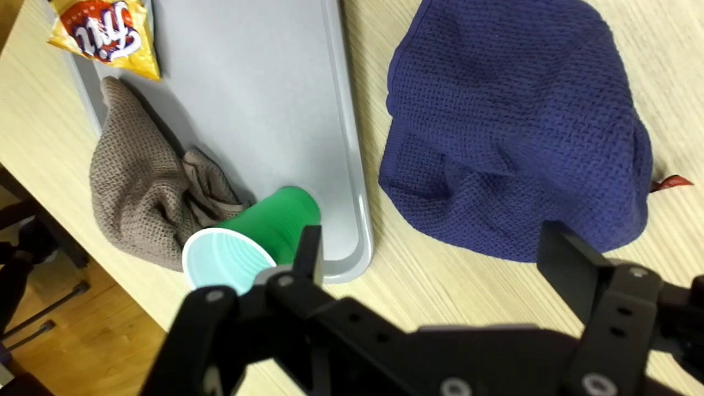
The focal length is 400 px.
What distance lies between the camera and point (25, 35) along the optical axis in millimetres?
439

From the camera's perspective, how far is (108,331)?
79.16 inches

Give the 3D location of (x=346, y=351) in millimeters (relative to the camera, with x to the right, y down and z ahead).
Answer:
(-2, 33, 85)

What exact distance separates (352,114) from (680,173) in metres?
0.256

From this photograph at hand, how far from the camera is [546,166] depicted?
0.809 feet

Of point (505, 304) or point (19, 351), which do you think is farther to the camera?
point (19, 351)

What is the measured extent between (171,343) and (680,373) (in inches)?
18.14

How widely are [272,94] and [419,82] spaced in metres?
0.153

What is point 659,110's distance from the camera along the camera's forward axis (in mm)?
289

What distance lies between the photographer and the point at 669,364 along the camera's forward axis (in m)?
0.369

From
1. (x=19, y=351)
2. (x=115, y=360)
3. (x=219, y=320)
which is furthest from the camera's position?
(x=19, y=351)

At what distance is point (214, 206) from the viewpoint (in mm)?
429

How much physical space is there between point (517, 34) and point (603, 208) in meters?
0.125

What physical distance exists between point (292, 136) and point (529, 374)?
13.21 inches

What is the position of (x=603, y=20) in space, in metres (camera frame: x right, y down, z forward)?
(0.159, -0.112, 0.258)

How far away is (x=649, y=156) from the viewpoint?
0.256 m

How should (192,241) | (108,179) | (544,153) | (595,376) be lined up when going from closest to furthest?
1. (595,376)
2. (544,153)
3. (192,241)
4. (108,179)

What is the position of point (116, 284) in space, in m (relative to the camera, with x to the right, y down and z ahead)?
(-1.087, 0.413, 1.828)

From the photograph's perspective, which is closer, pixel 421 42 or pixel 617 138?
pixel 617 138

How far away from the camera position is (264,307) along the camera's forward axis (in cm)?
11.1

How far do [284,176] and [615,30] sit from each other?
0.299m

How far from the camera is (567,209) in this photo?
26.6 cm

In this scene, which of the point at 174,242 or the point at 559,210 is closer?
the point at 559,210
